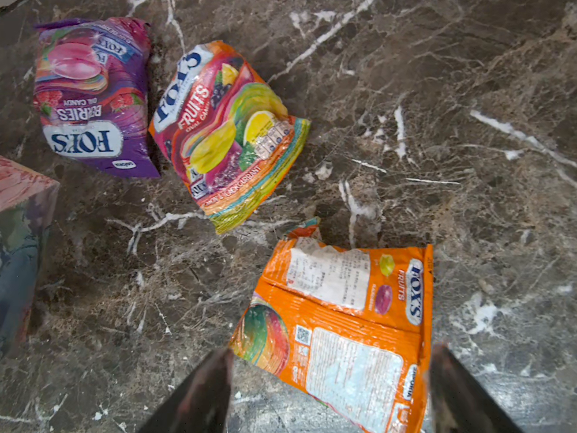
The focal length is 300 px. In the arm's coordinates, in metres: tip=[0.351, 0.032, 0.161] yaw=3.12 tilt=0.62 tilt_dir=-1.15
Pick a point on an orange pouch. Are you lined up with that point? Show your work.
Orange pouch: pixel (336, 321)
Going straight down, the gripper lands at: (376, 291)
Gap right in the image ≈ -0.027 m
Gap up in the image ≈ -0.020 m
Image right, in the arm's axes = (cos(yaw), sin(yaw)) = (cos(3.12), sin(3.12)) = (-1.000, 0.022)
Image up, in the arm's axes = (-sin(yaw), cos(yaw)) = (-0.022, -1.000)
Move = gap right × image right + gap up × image up = -0.027 × (-1.000, 0.022) + (-0.020) × (-0.022, -1.000) = (0.027, 0.019) m
Target = tip + move = (0.351, 0.032) + (0.027, 0.019) = (0.378, 0.051) m
Distance to move = √(0.027² + 0.019²) = 0.033 m
Lined up (within 0.02 m)? 0.033 ≥ 0.02, so no
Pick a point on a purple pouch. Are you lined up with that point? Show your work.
Purple pouch: pixel (89, 100)
Going straight down, the gripper lands at: (376, 291)
Gap right in the image ≈ -0.285 m
Gap up in the image ≈ 0.152 m
Image right, in the arm's axes = (cos(yaw), sin(yaw)) = (cos(3.12), sin(3.12)) = (-1.000, 0.022)
Image up, in the arm's axes = (-sin(yaw), cos(yaw)) = (-0.022, -1.000)
Move = gap right × image right + gap up × image up = -0.285 × (-1.000, 0.022) + 0.152 × (-0.022, -1.000) = (0.282, -0.158) m
Target = tip + move = (0.351, 0.032) + (0.282, -0.158) = (0.633, -0.126) m
Distance to move = √(0.282² + (-0.158)²) = 0.323 m
Lined up (within 0.02 m)? 0.323 ≥ 0.02, so no
